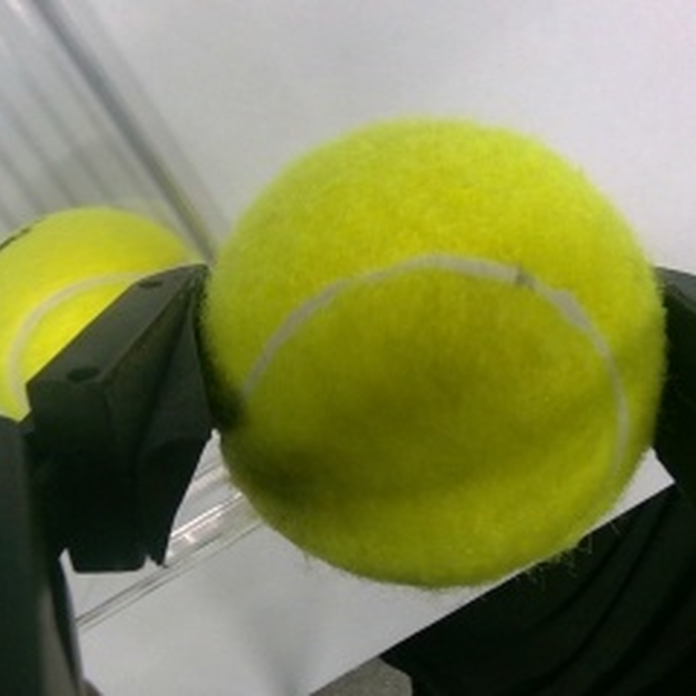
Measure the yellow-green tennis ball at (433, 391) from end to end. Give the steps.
Physical size ≈ 6.5 cm
Opposite edges: (433, 123), (433, 584)
Apparent size = 584 - 123 = 461 px
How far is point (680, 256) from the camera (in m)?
0.246
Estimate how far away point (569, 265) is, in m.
0.081
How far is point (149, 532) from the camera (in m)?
0.082
